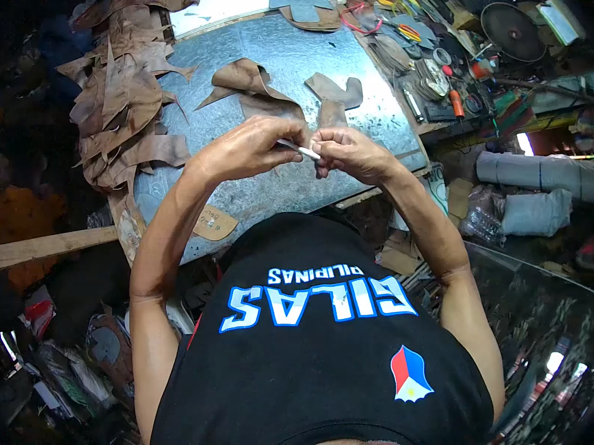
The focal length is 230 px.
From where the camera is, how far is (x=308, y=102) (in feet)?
1.71

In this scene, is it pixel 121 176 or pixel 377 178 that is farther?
pixel 121 176

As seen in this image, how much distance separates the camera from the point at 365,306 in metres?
0.23

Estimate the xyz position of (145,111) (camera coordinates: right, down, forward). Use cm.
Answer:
(-34.8, -25.7, 39.7)

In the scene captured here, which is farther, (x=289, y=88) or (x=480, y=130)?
(x=480, y=130)

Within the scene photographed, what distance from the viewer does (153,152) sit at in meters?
0.44

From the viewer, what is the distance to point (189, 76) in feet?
1.55

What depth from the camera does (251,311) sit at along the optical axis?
0.807 feet

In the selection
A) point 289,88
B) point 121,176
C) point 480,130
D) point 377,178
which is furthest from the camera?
point 480,130

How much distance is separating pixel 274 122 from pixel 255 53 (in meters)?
0.45

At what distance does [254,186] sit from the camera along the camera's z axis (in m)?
0.51

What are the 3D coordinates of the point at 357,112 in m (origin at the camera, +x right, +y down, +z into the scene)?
(0.160, -0.287, 0.536)

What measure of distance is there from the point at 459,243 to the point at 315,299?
0.26m

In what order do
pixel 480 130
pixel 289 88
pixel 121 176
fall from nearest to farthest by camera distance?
pixel 121 176 → pixel 289 88 → pixel 480 130

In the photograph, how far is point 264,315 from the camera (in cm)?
23.8

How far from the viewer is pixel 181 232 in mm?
259

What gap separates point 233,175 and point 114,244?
47.9cm

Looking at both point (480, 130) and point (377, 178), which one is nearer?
point (377, 178)

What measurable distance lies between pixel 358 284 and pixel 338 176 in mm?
323

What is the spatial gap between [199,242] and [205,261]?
0.05m

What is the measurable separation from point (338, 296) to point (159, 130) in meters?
0.53

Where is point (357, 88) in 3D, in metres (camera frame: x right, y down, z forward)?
(0.163, -0.358, 0.521)

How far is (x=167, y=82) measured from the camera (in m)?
0.46
